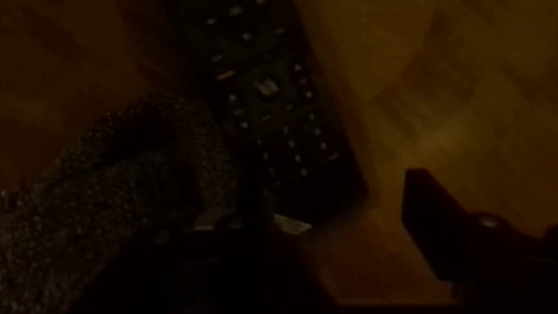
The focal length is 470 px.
**Question:** Calculate the distance from the point at <74, 63> to the black remote @ <248, 31>. Roughly is fine. (Use "null" if it's out of view.)
**Answer:** Roughly 79 millimeters.

**Question:** Could you estimate how far the point at <65, 125> is from the camera? Roughly is fine.
**Answer:** The depth is 196 millimeters.

**Question:** Checking: how far is the point at <270, 125> from my camera right now? Roughly is fine.
**Answer:** Close to 217 millimeters.

